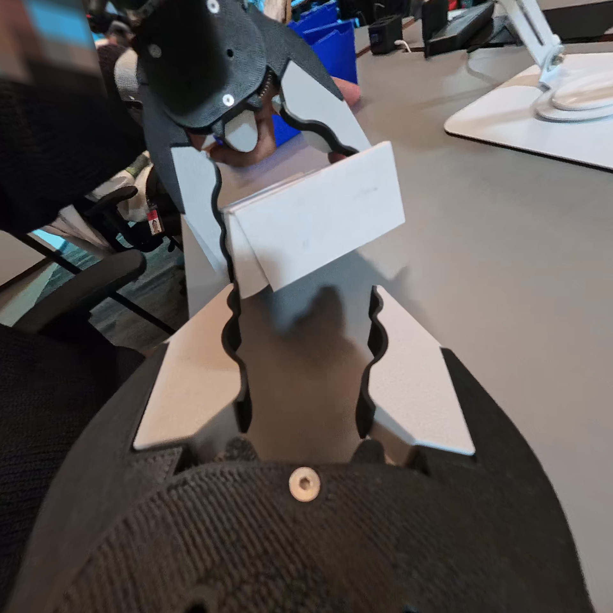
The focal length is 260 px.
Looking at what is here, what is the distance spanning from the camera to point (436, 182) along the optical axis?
0.884ft

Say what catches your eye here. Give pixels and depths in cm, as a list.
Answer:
- grey table (497,315): 16.8 cm
- office chair (99,272): 38.2 cm

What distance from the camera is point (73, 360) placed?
297 mm

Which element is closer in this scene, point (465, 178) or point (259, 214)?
point (259, 214)

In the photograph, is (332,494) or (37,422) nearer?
(332,494)

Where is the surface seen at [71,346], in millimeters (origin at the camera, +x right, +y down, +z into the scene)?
(-294, 50, 321)

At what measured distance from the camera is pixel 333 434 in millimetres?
164

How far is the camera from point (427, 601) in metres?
0.04

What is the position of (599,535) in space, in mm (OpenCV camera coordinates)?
(118, 92, 104)

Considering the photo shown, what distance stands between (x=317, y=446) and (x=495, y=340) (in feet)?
0.42

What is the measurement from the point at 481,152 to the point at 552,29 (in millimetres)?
308

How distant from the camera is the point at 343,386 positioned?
180 millimetres

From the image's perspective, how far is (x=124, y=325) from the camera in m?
1.72

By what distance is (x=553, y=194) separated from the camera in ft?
0.68

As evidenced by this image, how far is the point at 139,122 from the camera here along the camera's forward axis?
0.816ft

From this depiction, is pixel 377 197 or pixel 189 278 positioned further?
pixel 189 278

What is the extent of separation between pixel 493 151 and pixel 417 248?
14.8cm

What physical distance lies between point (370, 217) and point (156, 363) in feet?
0.48
